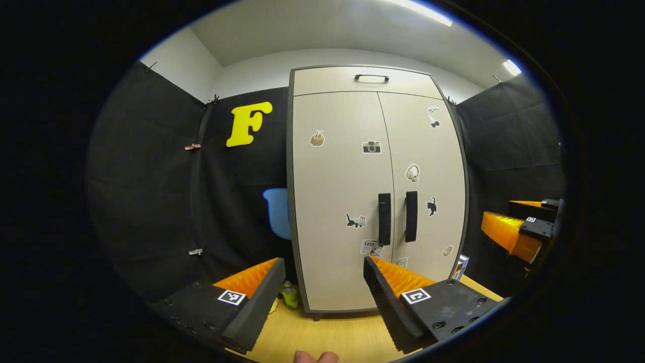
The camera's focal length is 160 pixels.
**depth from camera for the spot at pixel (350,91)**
40.3 centimeters.

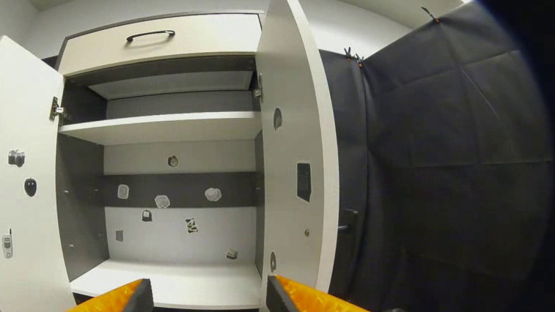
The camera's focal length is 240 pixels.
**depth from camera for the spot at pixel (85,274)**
39.1 centimeters.

